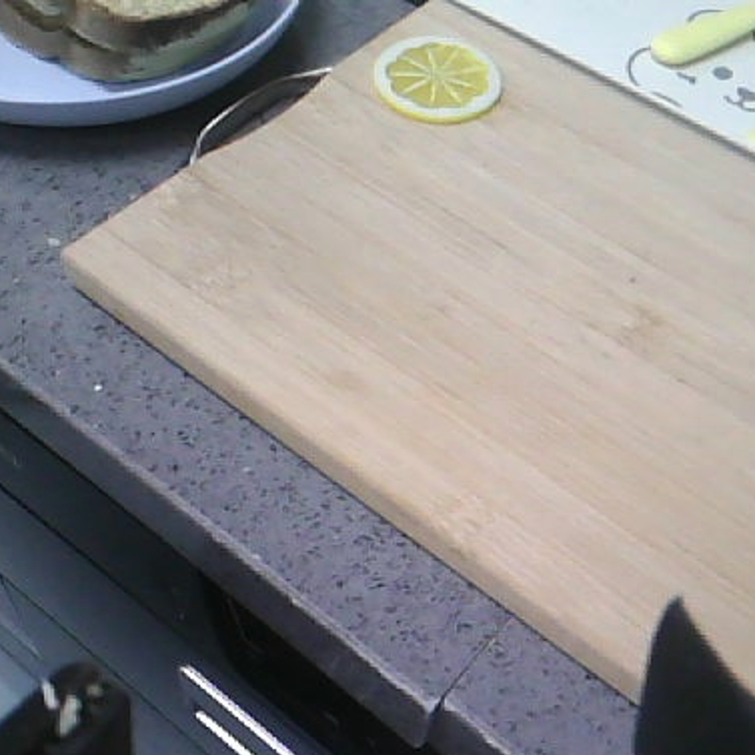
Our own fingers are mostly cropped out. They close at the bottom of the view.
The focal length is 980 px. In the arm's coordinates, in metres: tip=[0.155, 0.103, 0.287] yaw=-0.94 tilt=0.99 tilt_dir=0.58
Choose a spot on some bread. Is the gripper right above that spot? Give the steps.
Bread: pixel (113, 41)
Going straight down, the gripper lands: below the image
Error right in the image: about -0.098 m
Error up in the image: about 0.348 m
Image right, in the arm's axes = (cos(yaw), sin(yaw)) = (cos(-0.94), sin(-0.94)) = (0.590, -0.808)
Image up, in the arm's axes = (-sin(yaw), cos(yaw)) = (0.808, 0.590)
Move = error right * image right + error up * image up = -0.098 * (0.590, -0.808) + 0.348 * (0.808, 0.590) = (0.223, 0.285) m
Target = tip + move = (0.155, 0.103) + (0.223, 0.285) = (0.378, 0.388) m
Length of the move = sqrt(0.223^2 + 0.285^2) = 0.362 m
Lined up (within 0.02 m)? 0.362 >= 0.02, so no
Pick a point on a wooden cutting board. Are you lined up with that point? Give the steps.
Wooden cutting board: pixel (619, 369)
Going straight down, the gripper lands: below the image
Error right in the image: about 0.101 m
Error up in the image: about 0.194 m
Image right, in the arm's axes = (cos(yaw), sin(yaw)) = (cos(-0.94), sin(-0.94)) = (0.590, -0.808)
Image up, in the arm's axes = (-sin(yaw), cos(yaw)) = (0.808, 0.590)
Move = error right * image right + error up * image up = 0.101 * (0.590, -0.808) + 0.194 * (0.808, 0.590) = (0.216, 0.033) m
Target = tip + move = (0.155, 0.103) + (0.216, 0.033) = (0.371, 0.136) m
Length of the move = sqrt(0.216^2 + 0.033^2) = 0.219 m
Lined up (within 0.02 m)? 0.219 >= 0.02, so no
